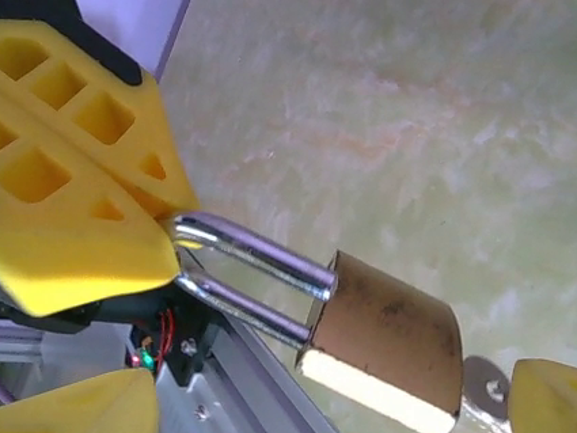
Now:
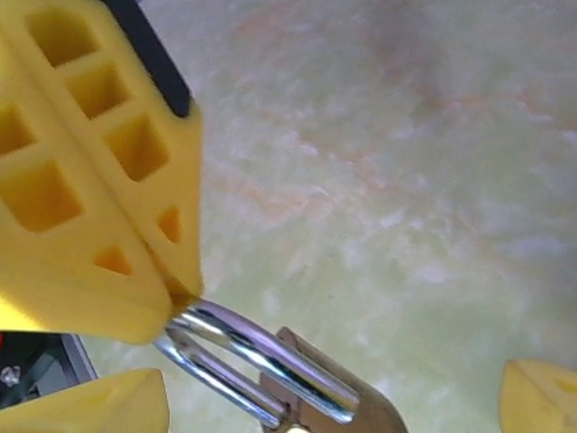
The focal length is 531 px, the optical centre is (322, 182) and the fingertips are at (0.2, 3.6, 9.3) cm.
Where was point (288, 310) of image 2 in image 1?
[405, 243]
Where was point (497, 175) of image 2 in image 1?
out of view
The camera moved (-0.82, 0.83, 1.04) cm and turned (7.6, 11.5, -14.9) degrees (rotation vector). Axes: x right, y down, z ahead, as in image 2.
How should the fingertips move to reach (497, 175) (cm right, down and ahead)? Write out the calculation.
In image 1: out of view, so can't triangulate
Depth ≈ 24.9 cm
Right of the camera = (x − centre x) × depth / focal length = (497 − 322) × 24.9 / 531 = 8.2 cm
Down from the camera = (y − centre y) × depth / focal length = (175 − 182) × 24.9 / 531 = -0.3 cm
Offset = (right, down, depth) − fingertips = (8.2, -0.3, 24.9) − (0.2, 3.6, 9.3) = (8.0, -3.9, 15.6) cm
Between the fingers? no
